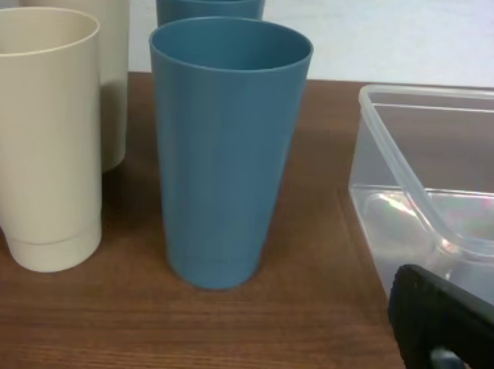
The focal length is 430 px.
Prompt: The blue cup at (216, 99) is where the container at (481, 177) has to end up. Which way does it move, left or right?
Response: left

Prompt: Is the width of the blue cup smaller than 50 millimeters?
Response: no

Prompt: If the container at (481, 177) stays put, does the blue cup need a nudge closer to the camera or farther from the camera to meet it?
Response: farther

